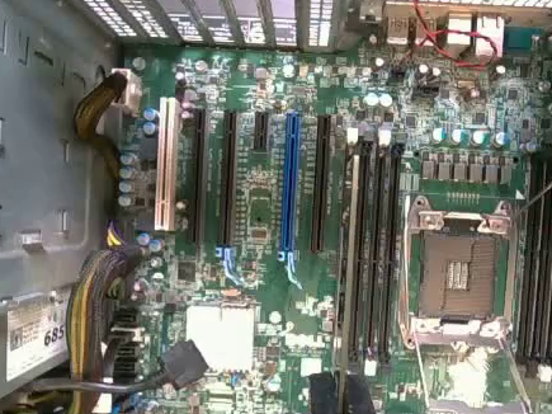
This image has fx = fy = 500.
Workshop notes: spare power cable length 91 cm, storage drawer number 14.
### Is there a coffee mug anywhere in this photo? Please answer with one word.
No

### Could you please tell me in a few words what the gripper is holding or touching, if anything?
Nothing that can be seen

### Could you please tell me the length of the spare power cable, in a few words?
91 cm

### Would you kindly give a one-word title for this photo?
Motherboard

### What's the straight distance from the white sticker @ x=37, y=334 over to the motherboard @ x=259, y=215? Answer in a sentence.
The vector from the white sticker @ x=37, y=334 to the motherboard @ x=259, y=215 has a length of 14.9 cm.

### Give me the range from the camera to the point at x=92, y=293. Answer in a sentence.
The picture puts the point at x=92, y=293 at a depth of 25.5 cm.

